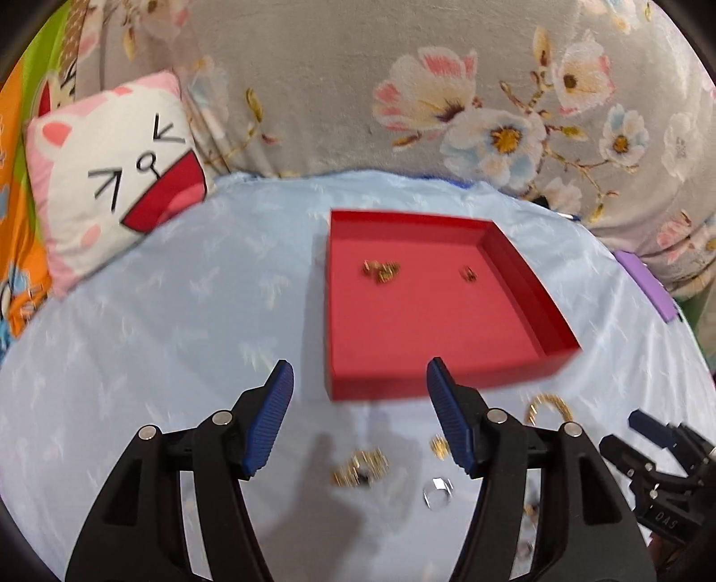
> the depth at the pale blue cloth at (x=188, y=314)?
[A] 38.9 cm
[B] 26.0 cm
B
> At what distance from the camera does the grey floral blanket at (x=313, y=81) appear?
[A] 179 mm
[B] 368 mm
B
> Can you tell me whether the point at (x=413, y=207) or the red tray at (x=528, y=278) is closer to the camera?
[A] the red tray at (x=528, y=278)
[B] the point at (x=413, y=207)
A
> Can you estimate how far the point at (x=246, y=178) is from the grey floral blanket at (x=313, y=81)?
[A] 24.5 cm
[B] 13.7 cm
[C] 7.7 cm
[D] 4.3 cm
A
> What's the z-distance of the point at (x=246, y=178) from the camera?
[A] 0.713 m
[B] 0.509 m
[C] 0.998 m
B
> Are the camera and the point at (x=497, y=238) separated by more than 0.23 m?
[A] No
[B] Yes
B
